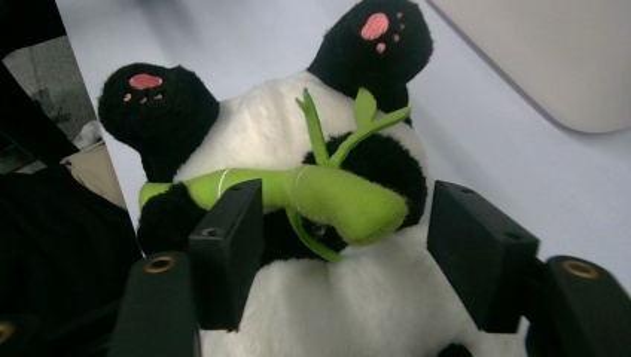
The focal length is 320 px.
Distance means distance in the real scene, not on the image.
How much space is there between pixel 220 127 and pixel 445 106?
18.9cm

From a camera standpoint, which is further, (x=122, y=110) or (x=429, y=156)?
(x=429, y=156)

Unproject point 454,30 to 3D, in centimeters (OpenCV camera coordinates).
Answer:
(12.7, -13.5, 29.4)

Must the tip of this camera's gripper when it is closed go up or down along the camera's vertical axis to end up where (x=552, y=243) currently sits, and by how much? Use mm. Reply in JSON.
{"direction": "down", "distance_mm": 35}

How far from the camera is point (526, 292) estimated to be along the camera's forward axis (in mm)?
66

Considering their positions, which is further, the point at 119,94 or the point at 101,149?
the point at 101,149

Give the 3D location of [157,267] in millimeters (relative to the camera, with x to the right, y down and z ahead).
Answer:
(-31, 17, 63)

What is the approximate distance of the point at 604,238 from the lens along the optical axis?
0.203 m

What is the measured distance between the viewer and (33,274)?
1.023 feet

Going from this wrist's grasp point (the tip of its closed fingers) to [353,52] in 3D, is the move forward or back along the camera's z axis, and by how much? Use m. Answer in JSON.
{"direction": "forward", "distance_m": 0.033}

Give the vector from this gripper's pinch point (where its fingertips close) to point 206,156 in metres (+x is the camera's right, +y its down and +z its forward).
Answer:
(-0.060, -0.017, 0.038)

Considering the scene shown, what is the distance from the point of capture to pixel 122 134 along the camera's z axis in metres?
0.141

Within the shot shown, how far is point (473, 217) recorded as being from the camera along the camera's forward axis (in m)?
0.075

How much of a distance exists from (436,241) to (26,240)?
1.320 ft

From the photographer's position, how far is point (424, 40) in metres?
0.144

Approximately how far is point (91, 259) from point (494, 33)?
1.447ft

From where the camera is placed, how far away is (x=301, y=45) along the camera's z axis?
12.36 inches

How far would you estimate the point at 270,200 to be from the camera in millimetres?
126

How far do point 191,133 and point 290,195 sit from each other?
0.064 meters

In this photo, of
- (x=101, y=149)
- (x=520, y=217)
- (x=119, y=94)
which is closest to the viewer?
(x=119, y=94)

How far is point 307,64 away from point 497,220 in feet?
0.860

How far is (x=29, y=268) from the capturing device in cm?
31.2

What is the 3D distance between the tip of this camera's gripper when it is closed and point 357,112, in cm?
5.5

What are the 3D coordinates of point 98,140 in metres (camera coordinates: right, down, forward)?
(-0.784, -0.138, 1.165)

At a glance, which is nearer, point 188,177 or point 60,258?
point 188,177

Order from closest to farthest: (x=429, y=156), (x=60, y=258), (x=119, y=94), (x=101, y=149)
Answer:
(x=119, y=94) < (x=429, y=156) < (x=60, y=258) < (x=101, y=149)

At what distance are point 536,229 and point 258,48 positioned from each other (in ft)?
0.925
